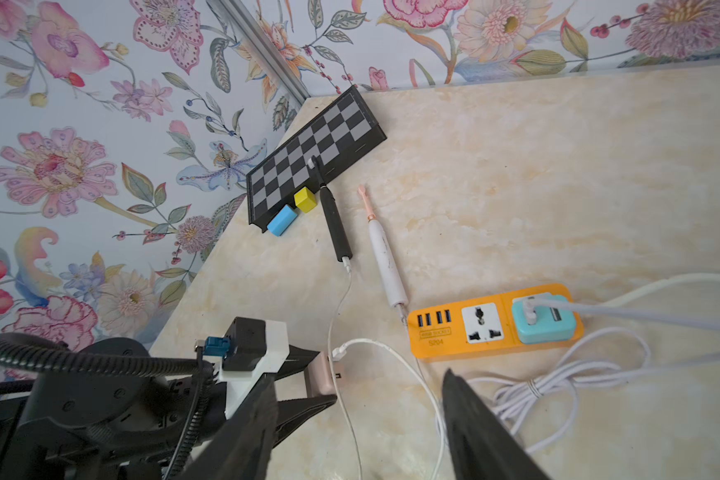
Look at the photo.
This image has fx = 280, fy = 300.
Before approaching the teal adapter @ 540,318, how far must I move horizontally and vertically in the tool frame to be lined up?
right: 14.6 cm and down: 6.9 cm

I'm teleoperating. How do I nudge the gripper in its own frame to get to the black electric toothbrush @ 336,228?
left: 4.3 cm, down: 10.0 cm and forward: 34.8 cm

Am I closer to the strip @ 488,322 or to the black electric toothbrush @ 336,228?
the strip

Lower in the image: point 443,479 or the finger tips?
point 443,479

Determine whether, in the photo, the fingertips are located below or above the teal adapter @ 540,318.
below

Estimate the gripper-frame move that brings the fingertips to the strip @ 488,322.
right: 12.5 cm, down: 10.5 cm and forward: 15.1 cm

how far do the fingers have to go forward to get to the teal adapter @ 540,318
11.5 cm

